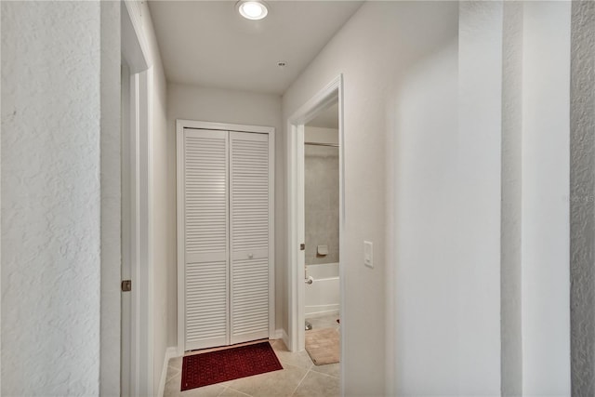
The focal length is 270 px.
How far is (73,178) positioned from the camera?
331mm

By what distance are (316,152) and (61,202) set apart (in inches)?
145

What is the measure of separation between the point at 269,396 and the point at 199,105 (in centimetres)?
244

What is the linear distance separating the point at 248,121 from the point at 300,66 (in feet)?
2.58

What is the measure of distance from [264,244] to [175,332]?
110 cm

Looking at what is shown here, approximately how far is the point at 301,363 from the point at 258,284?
0.78m

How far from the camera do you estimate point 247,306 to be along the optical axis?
263 centimetres

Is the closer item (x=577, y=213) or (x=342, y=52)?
(x=577, y=213)

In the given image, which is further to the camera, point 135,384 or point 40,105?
point 135,384

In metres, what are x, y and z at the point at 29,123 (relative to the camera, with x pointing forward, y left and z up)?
(0.31, 0.31, 0.09)

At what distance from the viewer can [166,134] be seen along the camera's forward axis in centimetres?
238

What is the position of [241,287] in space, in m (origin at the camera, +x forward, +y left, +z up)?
(2.61, 0.54, -0.86)

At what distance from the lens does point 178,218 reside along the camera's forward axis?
2.44m

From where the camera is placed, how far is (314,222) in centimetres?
391

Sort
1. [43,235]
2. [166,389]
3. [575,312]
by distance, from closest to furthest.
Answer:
[43,235] < [575,312] < [166,389]

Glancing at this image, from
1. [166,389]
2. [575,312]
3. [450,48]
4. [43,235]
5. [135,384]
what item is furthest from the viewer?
[166,389]

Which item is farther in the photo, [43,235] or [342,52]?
[342,52]

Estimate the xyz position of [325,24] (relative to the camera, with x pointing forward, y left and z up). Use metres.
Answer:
(1.62, -0.17, 1.03)

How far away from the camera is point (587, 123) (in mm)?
559

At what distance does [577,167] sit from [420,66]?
2.25 feet

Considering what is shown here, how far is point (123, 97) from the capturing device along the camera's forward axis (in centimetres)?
142

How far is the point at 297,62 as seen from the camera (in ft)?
6.87

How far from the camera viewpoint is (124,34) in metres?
1.12
